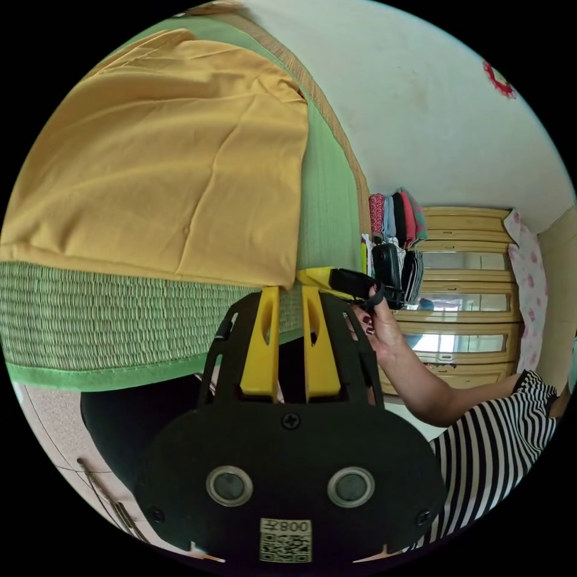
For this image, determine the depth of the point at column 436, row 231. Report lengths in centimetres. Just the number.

102.2

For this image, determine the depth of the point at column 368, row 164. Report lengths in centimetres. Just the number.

81.8

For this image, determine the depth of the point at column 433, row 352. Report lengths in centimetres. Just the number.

105.7

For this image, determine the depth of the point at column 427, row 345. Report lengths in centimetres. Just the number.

109.0

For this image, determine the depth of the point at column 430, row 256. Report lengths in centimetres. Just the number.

108.5

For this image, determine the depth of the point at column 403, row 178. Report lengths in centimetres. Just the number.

86.5

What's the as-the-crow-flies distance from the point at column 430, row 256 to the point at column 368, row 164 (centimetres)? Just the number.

87.2

